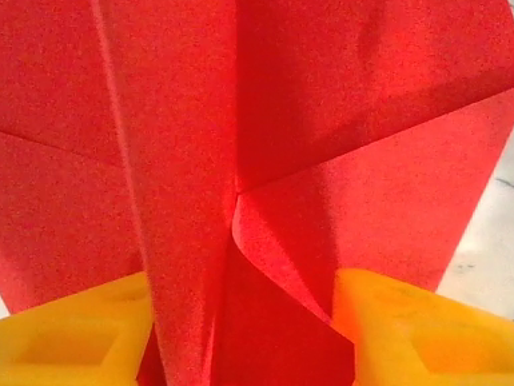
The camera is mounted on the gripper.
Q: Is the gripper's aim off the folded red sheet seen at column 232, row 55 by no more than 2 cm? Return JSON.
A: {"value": false}
